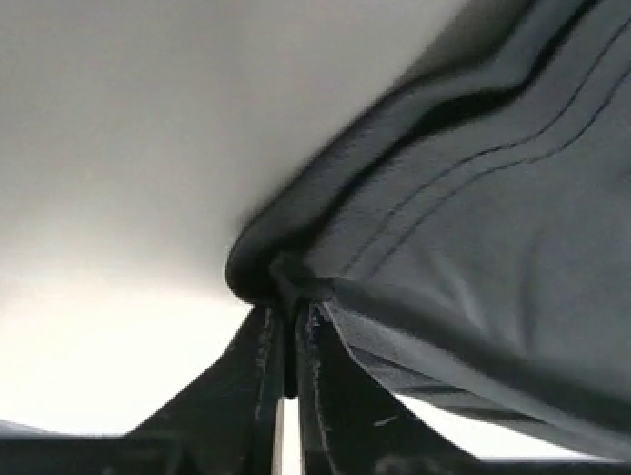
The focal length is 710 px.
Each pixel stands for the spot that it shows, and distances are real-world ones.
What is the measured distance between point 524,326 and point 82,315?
105 millimetres

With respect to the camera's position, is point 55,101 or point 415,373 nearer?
point 55,101

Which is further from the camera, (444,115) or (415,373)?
(415,373)

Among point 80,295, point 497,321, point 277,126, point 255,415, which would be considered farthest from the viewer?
point 497,321

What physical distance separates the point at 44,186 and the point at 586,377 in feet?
0.52

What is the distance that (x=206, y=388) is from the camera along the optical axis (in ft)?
0.32

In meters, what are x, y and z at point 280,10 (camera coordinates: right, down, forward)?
(-0.005, -0.032, 0.098)

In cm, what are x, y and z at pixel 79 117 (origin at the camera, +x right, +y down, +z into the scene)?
(-3.7, -1.9, 10.8)

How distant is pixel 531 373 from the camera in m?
0.20

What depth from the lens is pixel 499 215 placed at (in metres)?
0.14

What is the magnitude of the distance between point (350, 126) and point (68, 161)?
0.154 ft

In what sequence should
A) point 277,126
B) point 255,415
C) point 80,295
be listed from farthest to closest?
point 80,295
point 277,126
point 255,415

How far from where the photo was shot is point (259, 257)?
14.1cm

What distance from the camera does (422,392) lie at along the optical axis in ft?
0.63

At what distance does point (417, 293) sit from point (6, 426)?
0.383 feet

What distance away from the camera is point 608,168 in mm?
134

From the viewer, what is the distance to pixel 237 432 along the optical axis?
81 mm

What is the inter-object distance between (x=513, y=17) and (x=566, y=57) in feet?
0.04

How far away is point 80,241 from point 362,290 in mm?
60

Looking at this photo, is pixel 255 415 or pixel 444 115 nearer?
pixel 255 415

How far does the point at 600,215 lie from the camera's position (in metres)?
0.15

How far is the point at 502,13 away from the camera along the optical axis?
0.340 feet

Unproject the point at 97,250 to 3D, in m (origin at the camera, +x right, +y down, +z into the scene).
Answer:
(-0.042, 0.002, 0.134)
